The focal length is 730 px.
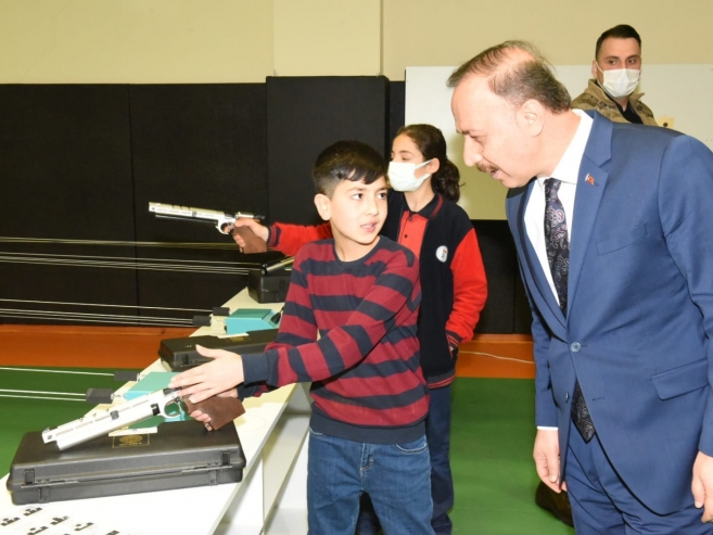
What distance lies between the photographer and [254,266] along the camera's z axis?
5.71 meters

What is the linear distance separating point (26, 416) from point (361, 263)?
3.00 m

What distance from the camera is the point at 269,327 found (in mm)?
2960

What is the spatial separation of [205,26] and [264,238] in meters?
3.34

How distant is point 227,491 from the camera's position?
160cm

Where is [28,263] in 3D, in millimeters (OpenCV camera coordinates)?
(-2690, -36, 5955)

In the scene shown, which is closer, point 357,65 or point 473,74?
point 473,74

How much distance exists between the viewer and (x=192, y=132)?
18.5 feet

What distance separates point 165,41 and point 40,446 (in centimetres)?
478

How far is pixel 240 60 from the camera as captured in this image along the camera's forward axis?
5.74 m

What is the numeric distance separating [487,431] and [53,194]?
13.0 feet

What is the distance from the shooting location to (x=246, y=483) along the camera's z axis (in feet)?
7.60

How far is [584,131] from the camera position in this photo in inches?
56.0

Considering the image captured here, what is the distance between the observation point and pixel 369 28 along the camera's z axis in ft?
17.1

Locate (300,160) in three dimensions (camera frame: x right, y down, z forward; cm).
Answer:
(-40, -77, 520)

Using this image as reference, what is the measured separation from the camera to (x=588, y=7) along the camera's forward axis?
17.7 ft

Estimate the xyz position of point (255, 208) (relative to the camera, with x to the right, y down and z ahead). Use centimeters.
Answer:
(-79, -46, 569)

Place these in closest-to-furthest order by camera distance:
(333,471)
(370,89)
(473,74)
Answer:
(473,74)
(333,471)
(370,89)

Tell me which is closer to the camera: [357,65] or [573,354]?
[573,354]

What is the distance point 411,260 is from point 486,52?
0.63 meters

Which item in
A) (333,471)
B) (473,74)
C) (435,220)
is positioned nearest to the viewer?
(473,74)

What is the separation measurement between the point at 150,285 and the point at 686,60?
14.7ft

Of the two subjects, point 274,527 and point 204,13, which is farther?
point 204,13
